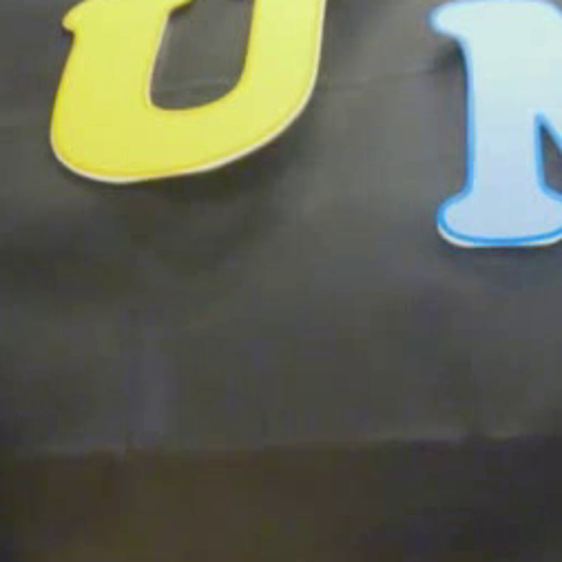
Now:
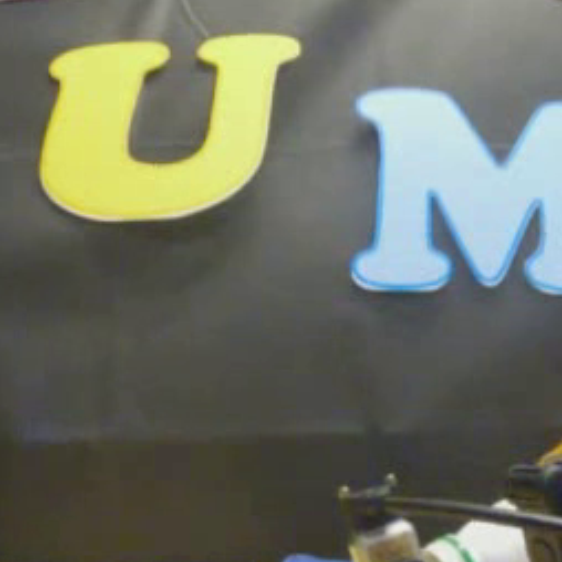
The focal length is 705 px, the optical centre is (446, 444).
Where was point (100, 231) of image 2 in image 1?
[122, 195]
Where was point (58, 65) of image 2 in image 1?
[73, 15]
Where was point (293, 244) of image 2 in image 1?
[361, 196]
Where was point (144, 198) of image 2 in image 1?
[172, 149]
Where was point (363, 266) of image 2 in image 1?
[455, 216]
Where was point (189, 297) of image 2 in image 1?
[230, 270]
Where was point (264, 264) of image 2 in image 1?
[325, 223]
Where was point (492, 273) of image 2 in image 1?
out of view
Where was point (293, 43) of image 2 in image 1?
out of view
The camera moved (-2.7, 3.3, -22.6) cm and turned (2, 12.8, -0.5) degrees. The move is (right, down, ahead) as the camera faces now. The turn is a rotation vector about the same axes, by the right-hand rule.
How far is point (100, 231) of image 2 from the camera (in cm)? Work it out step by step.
Same point in image 1: (122, 195)
Lens distortion: too large to triangulate
Depth by eye ≈ 77.9 cm
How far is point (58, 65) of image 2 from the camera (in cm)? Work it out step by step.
Same point in image 1: (73, 15)
Lens distortion: too large to triangulate
Depth by eye ≈ 76.2 cm
